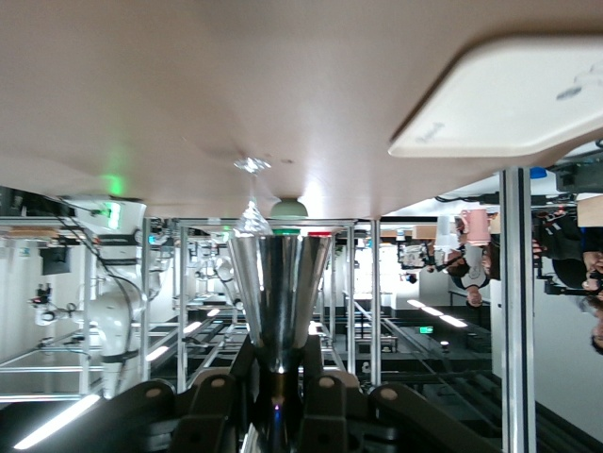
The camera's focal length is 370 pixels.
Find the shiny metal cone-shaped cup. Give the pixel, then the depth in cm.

(280, 293), 12.7 centimetres

